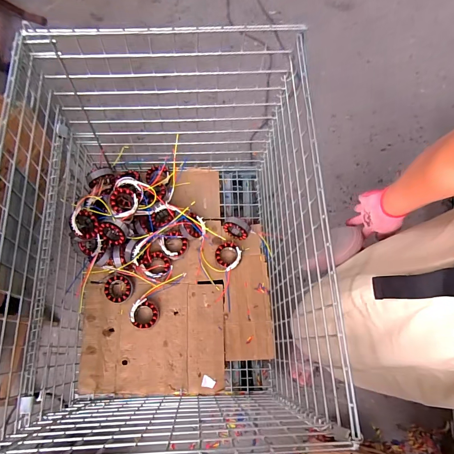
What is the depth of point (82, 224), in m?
0.863
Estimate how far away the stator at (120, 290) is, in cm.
97.1
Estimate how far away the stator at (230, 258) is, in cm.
99.6
